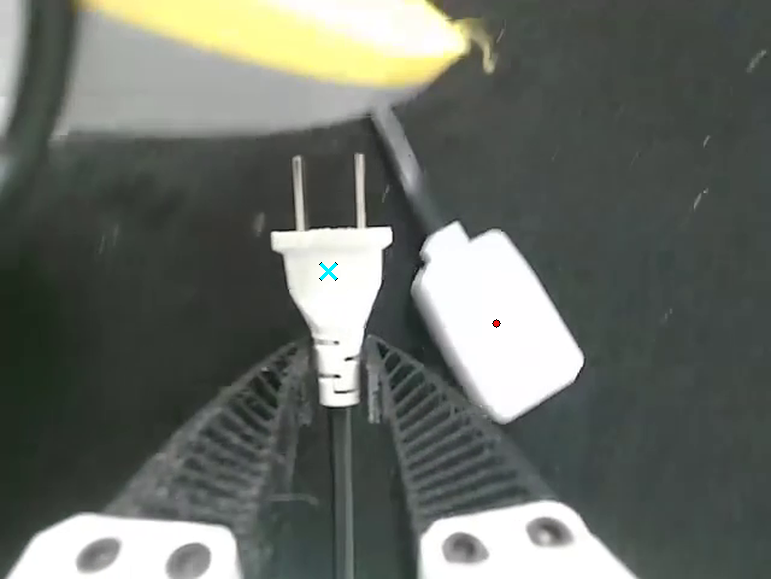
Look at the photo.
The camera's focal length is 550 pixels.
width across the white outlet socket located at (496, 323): 3.5 centimetres
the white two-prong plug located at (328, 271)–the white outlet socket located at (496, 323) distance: 6.2 centimetres
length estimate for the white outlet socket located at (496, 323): 5.7 centimetres
